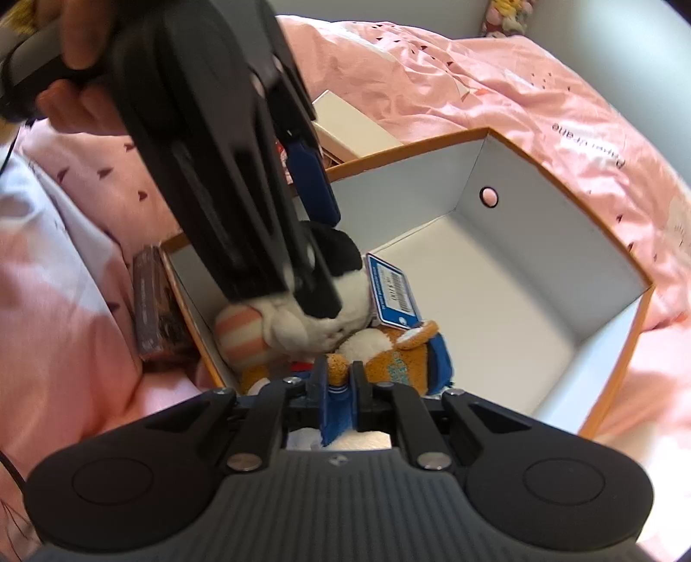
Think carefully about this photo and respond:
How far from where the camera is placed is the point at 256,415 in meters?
0.072

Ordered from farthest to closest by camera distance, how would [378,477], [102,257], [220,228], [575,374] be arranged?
[575,374]
[102,257]
[220,228]
[378,477]

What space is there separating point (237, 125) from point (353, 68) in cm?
38.7

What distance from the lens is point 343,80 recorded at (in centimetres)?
36.6

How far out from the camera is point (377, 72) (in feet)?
1.251

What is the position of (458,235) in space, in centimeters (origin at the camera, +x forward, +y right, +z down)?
(32.0, 12.3, -5.8)

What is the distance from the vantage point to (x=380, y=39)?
1.522ft

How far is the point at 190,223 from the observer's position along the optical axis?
0.260ft

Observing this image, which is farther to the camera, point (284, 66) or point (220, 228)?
point (284, 66)

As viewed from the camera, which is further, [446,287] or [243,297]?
[446,287]

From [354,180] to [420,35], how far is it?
615 mm

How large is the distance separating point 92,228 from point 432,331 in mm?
235

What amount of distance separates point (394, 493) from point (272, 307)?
0.156 meters

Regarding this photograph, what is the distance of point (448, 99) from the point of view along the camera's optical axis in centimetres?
42.2

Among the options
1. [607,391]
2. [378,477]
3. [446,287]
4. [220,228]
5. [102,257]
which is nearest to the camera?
[378,477]

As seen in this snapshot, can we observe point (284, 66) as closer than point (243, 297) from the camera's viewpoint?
No

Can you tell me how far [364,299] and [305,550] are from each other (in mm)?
164

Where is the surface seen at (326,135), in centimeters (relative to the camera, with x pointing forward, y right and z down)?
(29.2, -1.5, -15.3)

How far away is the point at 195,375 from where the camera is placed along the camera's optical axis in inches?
8.42

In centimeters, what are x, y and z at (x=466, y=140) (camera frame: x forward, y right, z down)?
(24.5, 11.0, -13.2)

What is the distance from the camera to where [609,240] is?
196 mm

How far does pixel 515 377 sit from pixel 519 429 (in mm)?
218

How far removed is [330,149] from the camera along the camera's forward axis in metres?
0.306
